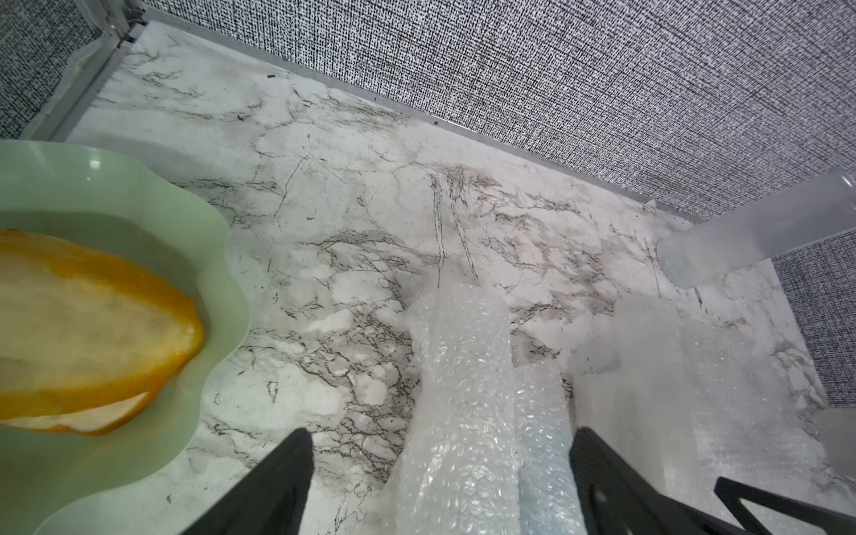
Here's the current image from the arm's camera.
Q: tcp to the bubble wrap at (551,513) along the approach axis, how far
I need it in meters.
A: 0.067 meters more.
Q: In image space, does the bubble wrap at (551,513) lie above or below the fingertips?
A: In the frame, the bubble wrap at (551,513) is below the fingertips.
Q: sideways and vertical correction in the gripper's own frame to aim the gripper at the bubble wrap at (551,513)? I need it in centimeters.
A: It's 8.9 centimeters right and 17.6 centimeters down in the gripper's frame.
